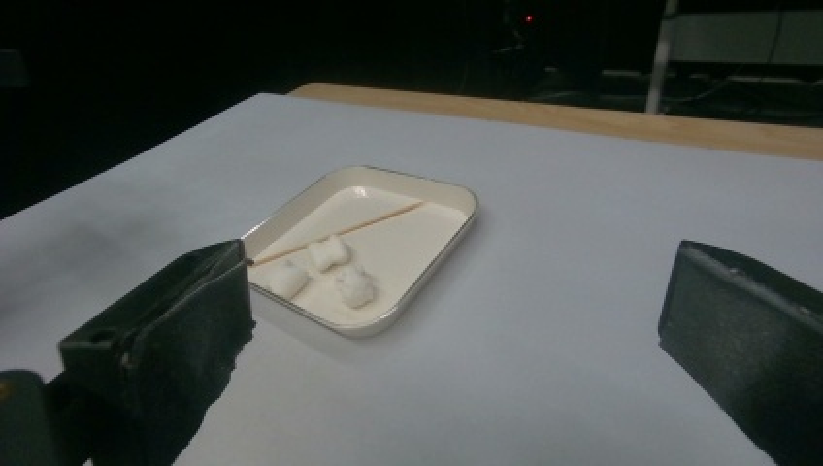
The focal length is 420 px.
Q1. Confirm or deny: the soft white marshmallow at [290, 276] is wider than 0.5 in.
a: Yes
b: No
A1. a

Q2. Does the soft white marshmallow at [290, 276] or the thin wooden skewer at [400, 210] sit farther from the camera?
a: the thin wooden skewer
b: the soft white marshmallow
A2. a

